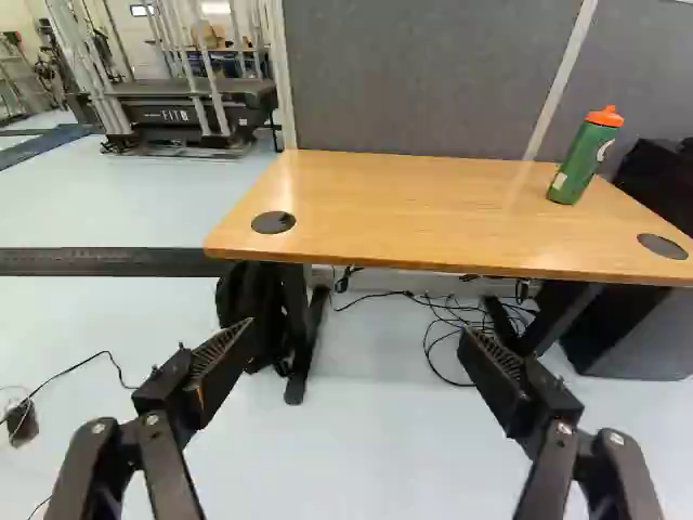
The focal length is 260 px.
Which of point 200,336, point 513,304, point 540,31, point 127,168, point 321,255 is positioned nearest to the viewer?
point 321,255

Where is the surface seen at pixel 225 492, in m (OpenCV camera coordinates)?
(-0.389, 0.664, 0.758)

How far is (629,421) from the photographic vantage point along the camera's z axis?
87.7 centimetres

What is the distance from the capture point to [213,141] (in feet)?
8.931

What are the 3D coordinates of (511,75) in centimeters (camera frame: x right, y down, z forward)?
(47.8, -59.8, 77.5)

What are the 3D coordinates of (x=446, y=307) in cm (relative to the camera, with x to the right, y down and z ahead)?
(45.6, 18.2, 128.9)

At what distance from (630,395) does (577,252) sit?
2.987 ft

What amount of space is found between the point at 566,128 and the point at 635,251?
23.41 inches

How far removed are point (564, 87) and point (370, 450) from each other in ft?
4.311

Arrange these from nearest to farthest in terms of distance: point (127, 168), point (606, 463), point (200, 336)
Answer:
point (606, 463) < point (200, 336) < point (127, 168)

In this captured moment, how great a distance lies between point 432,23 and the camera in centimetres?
69.9

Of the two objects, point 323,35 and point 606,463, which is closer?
point 606,463

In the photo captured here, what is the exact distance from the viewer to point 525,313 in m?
1.241

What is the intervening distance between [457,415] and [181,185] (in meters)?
2.716

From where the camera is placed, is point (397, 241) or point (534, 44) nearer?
point (397, 241)

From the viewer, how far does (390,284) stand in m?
1.355

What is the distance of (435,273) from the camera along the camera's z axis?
4.224ft

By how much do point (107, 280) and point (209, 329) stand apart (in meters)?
0.787

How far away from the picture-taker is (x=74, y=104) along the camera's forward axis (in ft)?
8.683

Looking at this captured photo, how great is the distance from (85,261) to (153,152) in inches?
76.56

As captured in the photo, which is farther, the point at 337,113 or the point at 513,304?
the point at 513,304

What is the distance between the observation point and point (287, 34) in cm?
72.2

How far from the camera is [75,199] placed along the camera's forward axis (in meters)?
2.119
